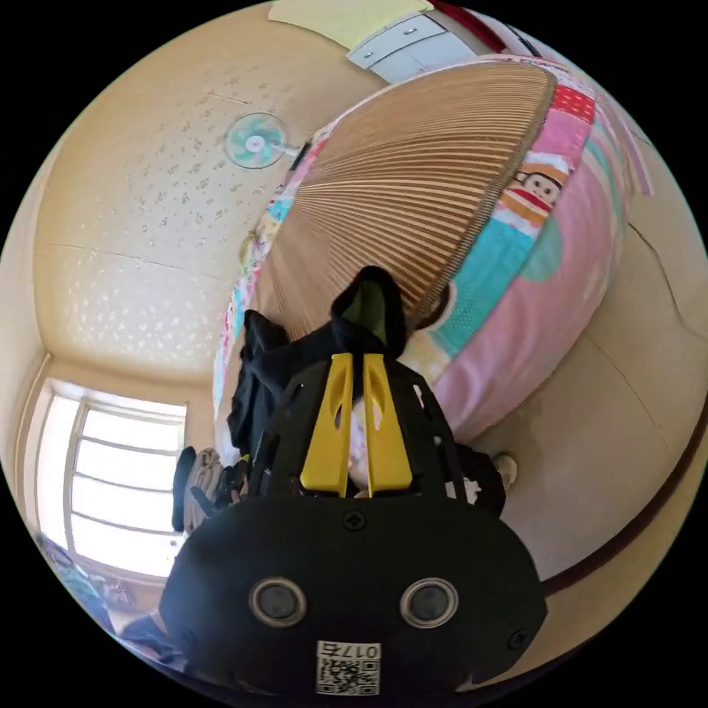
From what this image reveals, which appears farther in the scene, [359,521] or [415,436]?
[415,436]

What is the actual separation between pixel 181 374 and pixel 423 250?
8.153ft

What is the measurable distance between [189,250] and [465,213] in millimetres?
1797

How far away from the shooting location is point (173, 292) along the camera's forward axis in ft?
4.113

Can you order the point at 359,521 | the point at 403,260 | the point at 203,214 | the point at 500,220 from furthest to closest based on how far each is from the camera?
the point at 203,214 > the point at 403,260 > the point at 500,220 > the point at 359,521

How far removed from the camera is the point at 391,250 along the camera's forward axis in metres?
0.242

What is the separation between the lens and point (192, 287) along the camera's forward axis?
1313mm

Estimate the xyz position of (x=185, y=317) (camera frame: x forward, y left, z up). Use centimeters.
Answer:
(143.6, 148.0, 38.8)

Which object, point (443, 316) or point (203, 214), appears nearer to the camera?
point (443, 316)

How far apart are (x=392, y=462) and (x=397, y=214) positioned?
297 mm

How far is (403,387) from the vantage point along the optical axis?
0.304 feet

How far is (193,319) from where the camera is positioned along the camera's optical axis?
1489 millimetres

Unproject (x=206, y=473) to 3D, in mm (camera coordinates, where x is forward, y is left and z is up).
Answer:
(619, 581, -437)

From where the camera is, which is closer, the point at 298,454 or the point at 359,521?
the point at 359,521

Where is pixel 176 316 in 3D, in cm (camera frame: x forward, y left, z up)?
(138.6, 155.0, 39.9)

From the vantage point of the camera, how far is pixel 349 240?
31.8 centimetres

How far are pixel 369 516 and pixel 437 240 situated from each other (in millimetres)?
240

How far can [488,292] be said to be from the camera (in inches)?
5.96

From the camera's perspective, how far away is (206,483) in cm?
58.9

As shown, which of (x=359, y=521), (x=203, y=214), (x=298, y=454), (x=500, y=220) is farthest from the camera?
(x=203, y=214)

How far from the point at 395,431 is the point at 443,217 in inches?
9.14

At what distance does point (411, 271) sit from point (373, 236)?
10.7 cm

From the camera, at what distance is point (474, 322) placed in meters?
0.161
